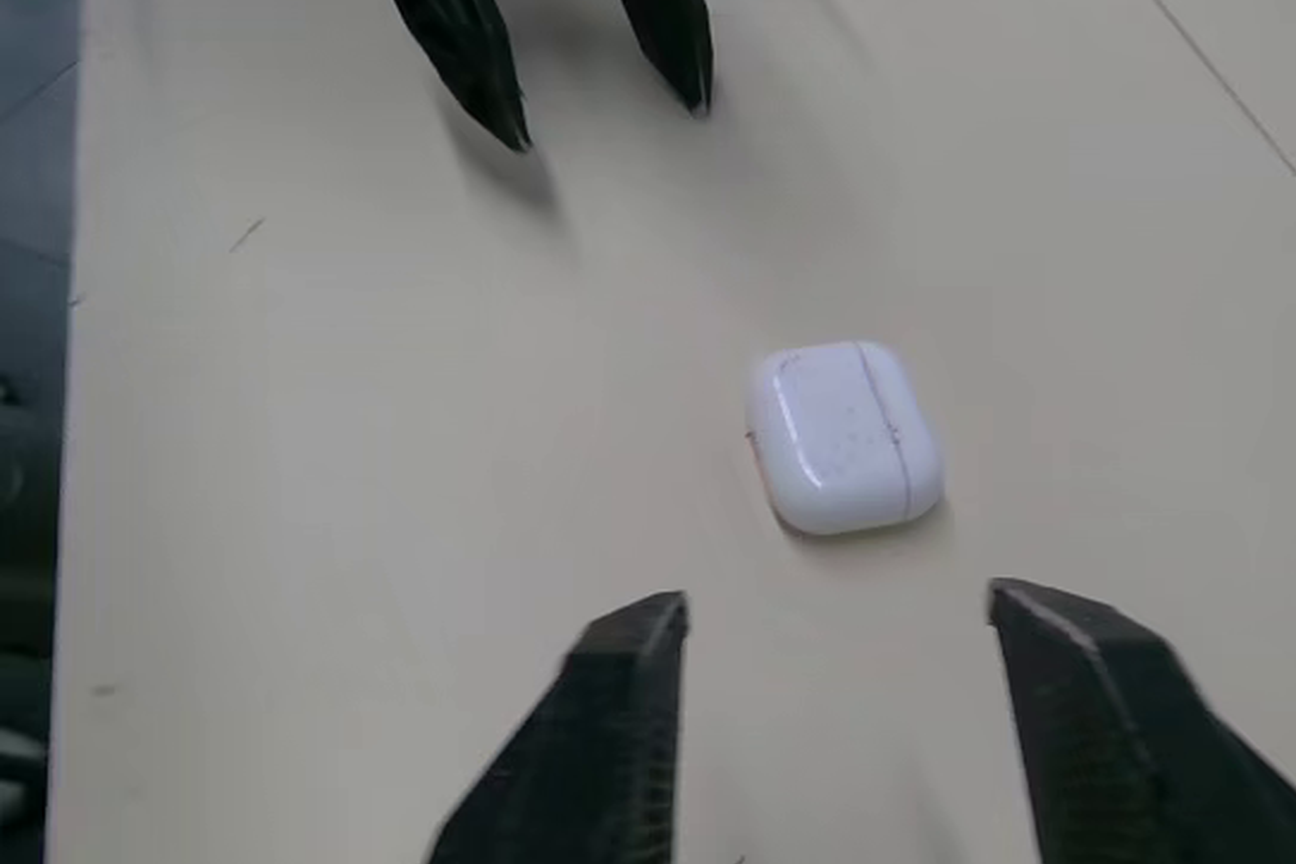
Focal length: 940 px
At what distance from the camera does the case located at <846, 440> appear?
23.0 cm
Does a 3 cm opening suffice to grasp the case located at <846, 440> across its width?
no
